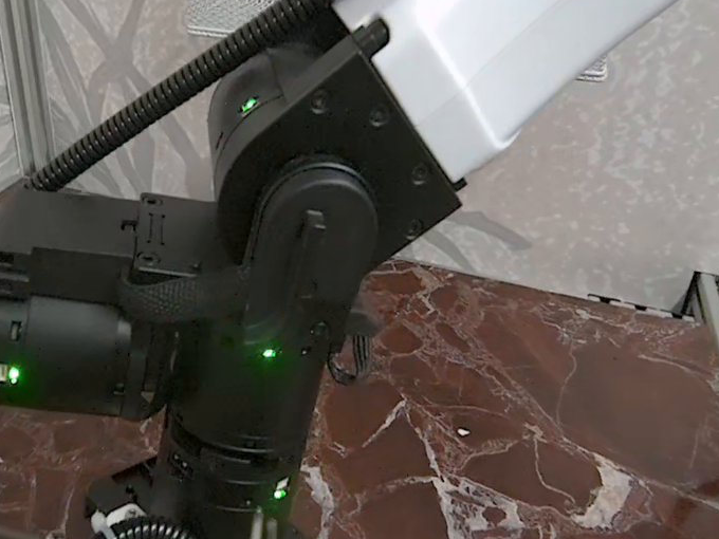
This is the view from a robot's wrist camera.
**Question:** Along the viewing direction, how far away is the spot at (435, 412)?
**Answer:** 53.5 centimeters

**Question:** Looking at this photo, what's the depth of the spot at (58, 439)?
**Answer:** 47.0 centimeters

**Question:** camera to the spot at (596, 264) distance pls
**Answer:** 74.4 centimeters

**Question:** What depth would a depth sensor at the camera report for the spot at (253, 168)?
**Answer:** 20.9 centimeters

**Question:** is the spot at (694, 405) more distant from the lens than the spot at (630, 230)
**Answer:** no

